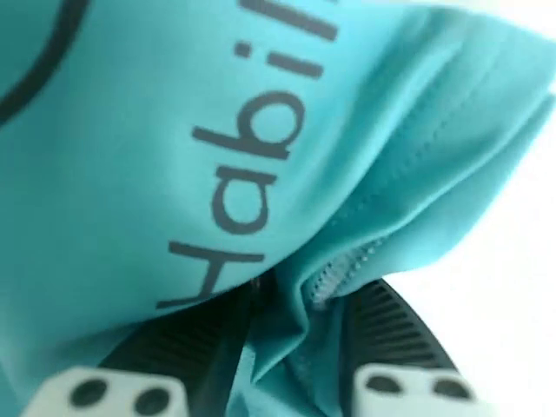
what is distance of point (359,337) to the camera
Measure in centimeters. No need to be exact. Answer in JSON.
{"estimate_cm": 9}
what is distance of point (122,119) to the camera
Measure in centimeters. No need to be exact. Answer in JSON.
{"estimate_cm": 7}
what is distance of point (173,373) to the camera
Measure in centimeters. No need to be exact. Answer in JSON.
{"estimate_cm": 8}
